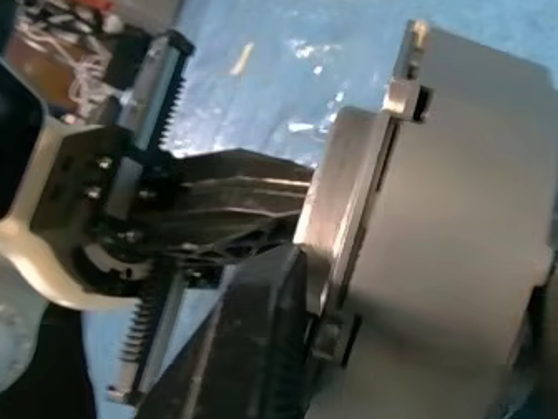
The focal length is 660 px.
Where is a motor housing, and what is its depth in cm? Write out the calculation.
Location: (457, 305)
Edge pixels: (298, 234), (525, 314)
Size in the image = √((525 - 298)² + (314 - 234)²) = 241 px
Actual size ≈ 3.4 cm
Depth = focal length × actual size / size in the image = 660 × 3.4 / 241 = 9.3 cm
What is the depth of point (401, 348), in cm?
9.0
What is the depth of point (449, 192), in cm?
9.2
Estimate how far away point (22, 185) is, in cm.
19.4
